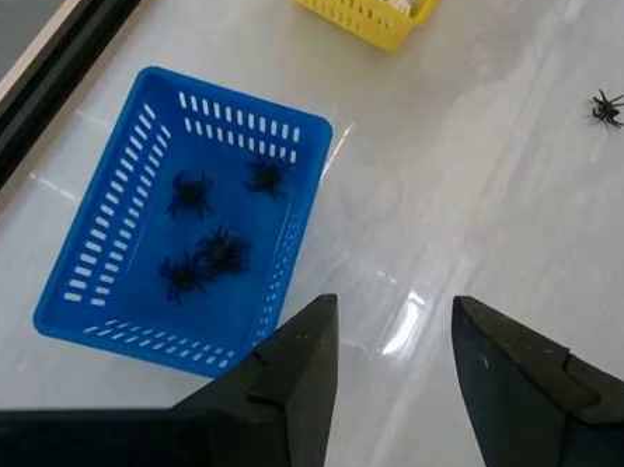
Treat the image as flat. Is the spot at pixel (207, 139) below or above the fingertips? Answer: The spot at pixel (207, 139) appears above the fingertips in the image.
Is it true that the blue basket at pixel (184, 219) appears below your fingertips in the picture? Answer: Nope.
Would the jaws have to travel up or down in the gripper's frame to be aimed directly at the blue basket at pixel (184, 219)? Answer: Shift down.
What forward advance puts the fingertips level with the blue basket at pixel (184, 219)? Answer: Still 7.1 in.
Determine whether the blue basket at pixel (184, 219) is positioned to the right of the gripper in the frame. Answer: nope
